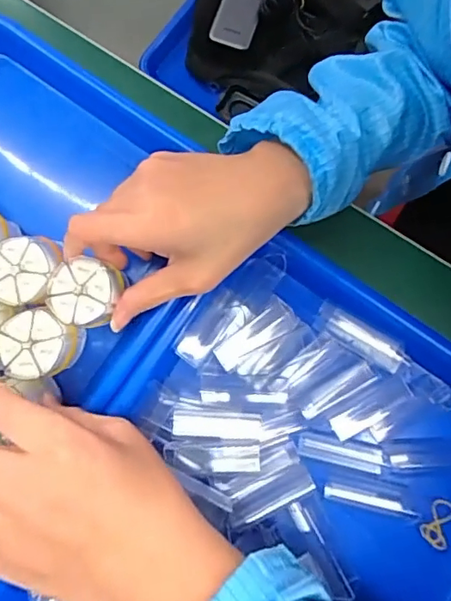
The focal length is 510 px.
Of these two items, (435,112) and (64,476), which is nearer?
(64,476)

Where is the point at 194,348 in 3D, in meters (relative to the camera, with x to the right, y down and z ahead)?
(-0.022, 0.025, 0.346)

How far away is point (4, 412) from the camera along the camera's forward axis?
25.0 cm

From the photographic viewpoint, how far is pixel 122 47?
4.146 ft

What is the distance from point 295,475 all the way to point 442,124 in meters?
0.260

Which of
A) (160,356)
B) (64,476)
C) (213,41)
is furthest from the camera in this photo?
(213,41)

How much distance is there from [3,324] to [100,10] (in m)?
1.198

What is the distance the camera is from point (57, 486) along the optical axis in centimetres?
23.9

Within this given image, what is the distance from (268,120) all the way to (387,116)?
95mm

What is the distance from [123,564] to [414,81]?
0.337 m

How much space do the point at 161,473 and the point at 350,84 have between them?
0.909ft

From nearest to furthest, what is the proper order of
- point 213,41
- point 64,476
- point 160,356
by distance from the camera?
point 64,476, point 160,356, point 213,41

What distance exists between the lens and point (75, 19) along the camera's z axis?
117.6 centimetres

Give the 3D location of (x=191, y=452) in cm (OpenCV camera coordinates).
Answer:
(-2.2, 8.4, 33.4)

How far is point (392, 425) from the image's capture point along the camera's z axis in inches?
14.27

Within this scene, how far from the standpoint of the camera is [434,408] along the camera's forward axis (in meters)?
0.361

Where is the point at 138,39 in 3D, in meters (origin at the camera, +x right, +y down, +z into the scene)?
(-0.238, -0.719, 1.271)

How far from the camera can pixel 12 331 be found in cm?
29.3

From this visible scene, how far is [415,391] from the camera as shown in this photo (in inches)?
14.26

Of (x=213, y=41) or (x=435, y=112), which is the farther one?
(x=213, y=41)

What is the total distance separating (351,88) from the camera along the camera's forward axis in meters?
0.348

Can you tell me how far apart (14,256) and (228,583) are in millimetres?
193
